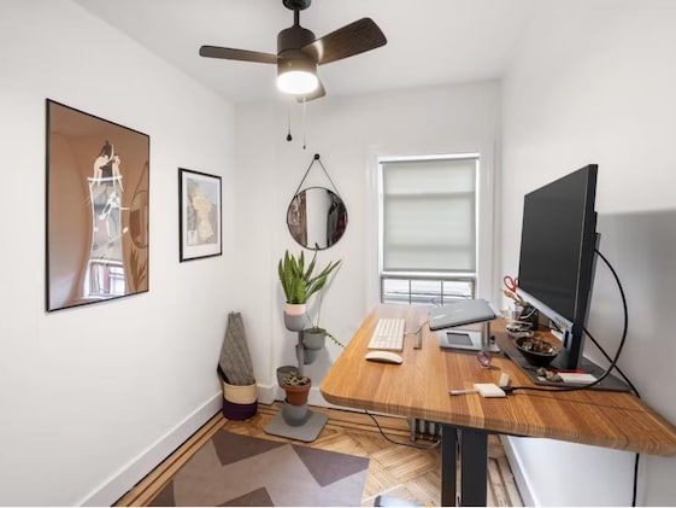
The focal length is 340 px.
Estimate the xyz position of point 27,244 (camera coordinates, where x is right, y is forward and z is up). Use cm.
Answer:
(-132, 138, 4)

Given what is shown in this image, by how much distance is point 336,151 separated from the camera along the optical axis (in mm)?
2785

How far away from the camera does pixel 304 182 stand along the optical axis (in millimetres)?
2858

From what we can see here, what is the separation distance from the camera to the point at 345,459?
2173 millimetres

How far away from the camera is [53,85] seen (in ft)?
4.83

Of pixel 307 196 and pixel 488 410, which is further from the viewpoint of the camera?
pixel 307 196

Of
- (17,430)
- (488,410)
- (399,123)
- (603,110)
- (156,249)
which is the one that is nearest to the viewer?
(488,410)

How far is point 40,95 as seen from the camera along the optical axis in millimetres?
1416

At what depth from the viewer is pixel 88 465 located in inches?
64.6

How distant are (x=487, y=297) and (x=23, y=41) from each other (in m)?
2.96

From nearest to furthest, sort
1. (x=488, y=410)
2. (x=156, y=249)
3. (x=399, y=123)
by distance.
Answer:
1. (x=488, y=410)
2. (x=156, y=249)
3. (x=399, y=123)

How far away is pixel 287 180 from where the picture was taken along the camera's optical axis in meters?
2.90

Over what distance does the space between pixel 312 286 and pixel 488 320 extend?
1.69 metres

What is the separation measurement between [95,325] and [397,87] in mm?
2535

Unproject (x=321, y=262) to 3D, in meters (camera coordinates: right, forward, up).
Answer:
(-0.15, 2.84, -0.07)

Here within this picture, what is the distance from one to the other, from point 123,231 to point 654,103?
222 cm

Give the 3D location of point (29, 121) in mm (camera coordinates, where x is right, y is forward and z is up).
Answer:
(-1310, 1379, 562)

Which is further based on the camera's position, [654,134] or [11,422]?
[11,422]

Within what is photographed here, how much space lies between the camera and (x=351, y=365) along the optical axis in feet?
3.81

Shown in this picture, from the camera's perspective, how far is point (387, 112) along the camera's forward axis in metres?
2.70

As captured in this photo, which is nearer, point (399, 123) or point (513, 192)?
point (513, 192)

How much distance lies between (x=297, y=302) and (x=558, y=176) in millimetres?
1819

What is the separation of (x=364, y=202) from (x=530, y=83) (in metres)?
1.29
